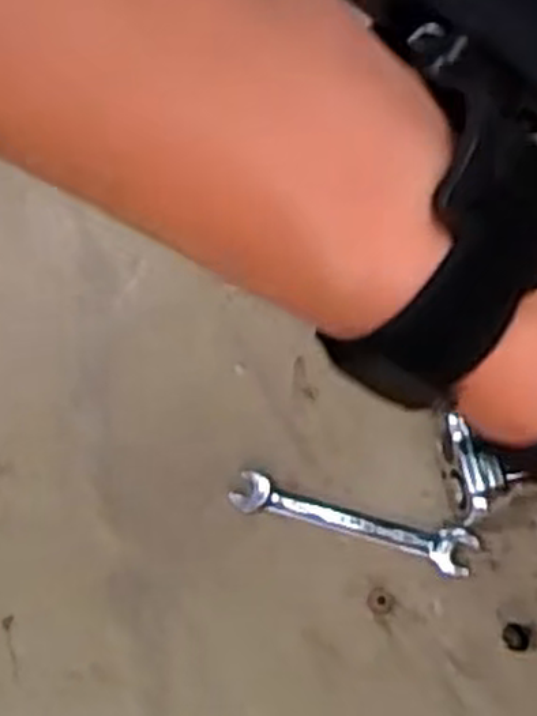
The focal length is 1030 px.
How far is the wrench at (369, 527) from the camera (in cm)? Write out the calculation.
Edge pixels: (227, 493), (470, 570)
Actual size across the view ≈ 13.6 cm
Size in the image = √((470 − 227)² + (570 − 493)²) = 255 px
Depth = focal length × actual size / size in the image = 1030 × 13.6 / 255 = 54.9 cm
